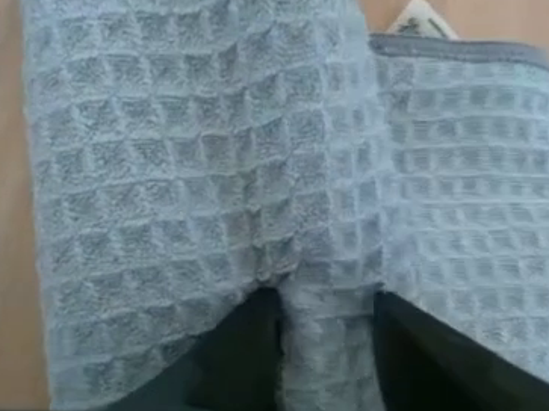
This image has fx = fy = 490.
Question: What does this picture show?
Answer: It shows a pale blue-grey waffle-textured towel on a light brown surface, with two dark gripper fingers at the bottom.

Question: what sideways move puts the gripper in line with the grey towel at pixel (321,309)?
Answer: Something like 0.1 centimeters left.

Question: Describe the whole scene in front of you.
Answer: A pale blue-grey towel with a waffle texture fills most of the view, lying on a light brown surface. Its darker grey edging and a small white tag can be seen near the top. My two dark gripper fingers reach in from the bottom, with part of the towel between them.

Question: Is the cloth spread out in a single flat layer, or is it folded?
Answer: It is folded, with layers overlapping.

